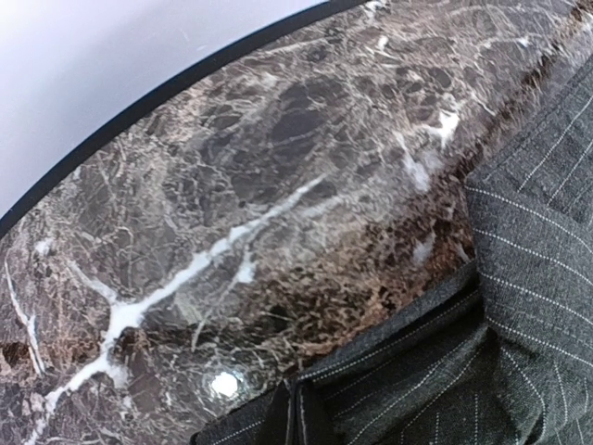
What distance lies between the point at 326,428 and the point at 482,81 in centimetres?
15.9

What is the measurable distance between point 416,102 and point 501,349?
10.5 centimetres

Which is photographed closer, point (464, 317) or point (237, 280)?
point (464, 317)

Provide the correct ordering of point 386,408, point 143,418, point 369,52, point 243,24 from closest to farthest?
1. point 386,408
2. point 143,418
3. point 369,52
4. point 243,24

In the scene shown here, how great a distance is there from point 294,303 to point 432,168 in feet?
0.25

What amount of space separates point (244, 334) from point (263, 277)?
0.02 m

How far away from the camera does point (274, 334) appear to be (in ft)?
0.36

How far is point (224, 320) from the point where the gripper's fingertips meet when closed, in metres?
0.04

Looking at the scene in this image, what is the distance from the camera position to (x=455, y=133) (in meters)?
0.12

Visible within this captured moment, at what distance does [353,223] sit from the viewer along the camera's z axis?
4.61 inches

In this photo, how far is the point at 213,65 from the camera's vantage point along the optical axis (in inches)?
5.80

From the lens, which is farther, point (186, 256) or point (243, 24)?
point (243, 24)

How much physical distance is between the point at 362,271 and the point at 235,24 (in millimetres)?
152

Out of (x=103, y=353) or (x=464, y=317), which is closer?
(x=464, y=317)

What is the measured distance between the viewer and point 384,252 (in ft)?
0.37

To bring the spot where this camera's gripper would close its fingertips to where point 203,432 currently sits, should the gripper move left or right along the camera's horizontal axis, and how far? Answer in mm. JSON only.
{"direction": "left", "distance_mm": 36}

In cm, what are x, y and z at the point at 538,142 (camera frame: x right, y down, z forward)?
(10.2, -3.3, 9.9)

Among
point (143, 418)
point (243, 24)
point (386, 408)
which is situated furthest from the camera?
point (243, 24)

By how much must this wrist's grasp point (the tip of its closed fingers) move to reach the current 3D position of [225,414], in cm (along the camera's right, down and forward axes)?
(-2.6, 1.9, 1.2)

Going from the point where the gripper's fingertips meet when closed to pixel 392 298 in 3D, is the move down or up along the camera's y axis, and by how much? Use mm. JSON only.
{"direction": "up", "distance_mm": 27}

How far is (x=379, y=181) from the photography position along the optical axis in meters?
0.12

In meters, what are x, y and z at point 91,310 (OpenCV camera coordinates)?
(-0.089, 0.039, 0.121)

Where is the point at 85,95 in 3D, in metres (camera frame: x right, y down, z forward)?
(-0.114, -0.072, 0.144)

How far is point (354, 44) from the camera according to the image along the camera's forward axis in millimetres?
139

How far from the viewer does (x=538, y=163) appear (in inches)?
3.71

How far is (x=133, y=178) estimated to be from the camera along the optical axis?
135 mm
